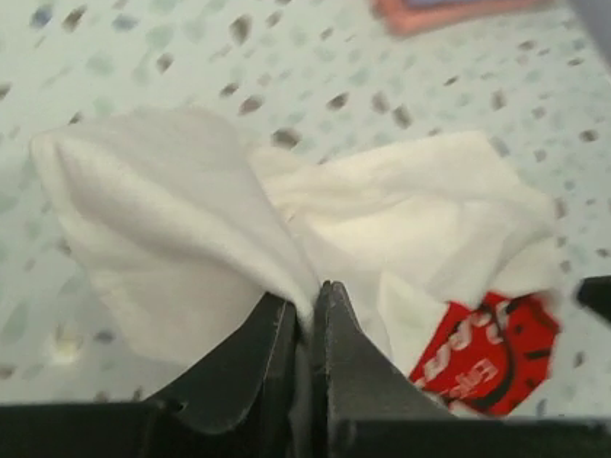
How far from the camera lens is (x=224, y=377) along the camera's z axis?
3.40 inches

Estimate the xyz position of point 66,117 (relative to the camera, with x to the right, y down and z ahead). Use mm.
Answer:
(-165, -78, 398)

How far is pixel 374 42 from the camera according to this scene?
50.7cm

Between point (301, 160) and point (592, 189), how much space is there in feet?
1.01

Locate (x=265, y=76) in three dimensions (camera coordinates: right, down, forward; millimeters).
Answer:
(-32, -124, 459)

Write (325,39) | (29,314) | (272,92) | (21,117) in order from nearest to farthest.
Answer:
(29,314) → (21,117) → (272,92) → (325,39)

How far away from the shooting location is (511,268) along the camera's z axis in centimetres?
40.8

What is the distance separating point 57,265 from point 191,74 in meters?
0.17

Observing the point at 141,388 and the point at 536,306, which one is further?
the point at 536,306

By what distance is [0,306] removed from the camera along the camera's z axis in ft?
1.16

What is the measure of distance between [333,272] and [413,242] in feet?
0.23

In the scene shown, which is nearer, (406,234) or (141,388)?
(141,388)

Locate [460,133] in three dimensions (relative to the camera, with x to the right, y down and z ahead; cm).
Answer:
(13.9, -8.6, 49.6)

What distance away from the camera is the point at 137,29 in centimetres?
43.4

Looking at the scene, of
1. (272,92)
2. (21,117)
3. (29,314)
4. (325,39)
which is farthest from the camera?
(325,39)

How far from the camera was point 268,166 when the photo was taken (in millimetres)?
422

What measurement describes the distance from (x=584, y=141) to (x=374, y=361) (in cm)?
55.7

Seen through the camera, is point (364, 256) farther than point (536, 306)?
No

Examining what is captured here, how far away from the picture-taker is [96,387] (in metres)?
0.36

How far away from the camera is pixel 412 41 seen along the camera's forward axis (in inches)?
20.60

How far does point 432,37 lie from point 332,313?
481 mm

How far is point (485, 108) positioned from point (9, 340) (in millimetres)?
432

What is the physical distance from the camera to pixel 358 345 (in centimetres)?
9.8
